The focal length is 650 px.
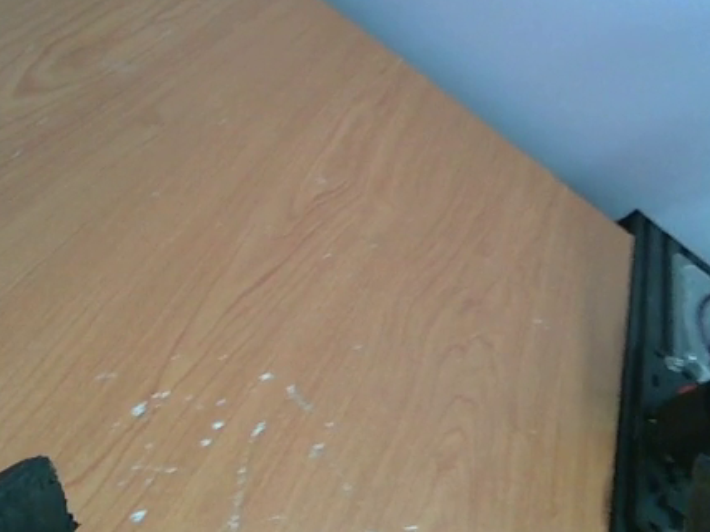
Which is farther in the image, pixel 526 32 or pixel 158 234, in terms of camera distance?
pixel 526 32

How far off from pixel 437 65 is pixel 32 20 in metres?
0.420

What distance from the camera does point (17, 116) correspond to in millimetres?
419

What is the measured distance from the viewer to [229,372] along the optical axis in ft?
1.282

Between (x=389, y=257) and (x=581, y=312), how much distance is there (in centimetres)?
20.6

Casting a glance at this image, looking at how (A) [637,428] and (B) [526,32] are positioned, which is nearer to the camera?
(A) [637,428]

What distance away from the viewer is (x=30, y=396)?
0.329 meters

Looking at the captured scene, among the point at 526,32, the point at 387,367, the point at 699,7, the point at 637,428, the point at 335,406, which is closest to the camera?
the point at 335,406

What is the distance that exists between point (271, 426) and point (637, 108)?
21.04 inches

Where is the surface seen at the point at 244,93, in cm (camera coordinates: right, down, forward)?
(-9.2, -14.4, 54.2)

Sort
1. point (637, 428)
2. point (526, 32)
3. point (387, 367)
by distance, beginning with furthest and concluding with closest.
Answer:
point (526, 32) → point (637, 428) → point (387, 367)

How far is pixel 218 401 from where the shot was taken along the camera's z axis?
0.376 m

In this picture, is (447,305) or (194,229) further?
(447,305)

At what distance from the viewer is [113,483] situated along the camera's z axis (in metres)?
0.325

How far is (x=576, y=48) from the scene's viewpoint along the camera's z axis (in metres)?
0.670

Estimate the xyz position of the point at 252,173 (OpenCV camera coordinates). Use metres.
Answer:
(-0.077, -0.070, 0.493)

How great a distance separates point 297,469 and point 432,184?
30.9cm

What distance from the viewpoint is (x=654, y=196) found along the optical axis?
2.431ft

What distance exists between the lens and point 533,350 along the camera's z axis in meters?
0.534

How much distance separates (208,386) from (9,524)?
0.992 feet

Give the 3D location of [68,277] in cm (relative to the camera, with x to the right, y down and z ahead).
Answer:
(-16.4, 0.7, 37.4)

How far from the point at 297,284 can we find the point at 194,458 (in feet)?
0.474

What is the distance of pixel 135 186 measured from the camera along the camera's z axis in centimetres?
43.4
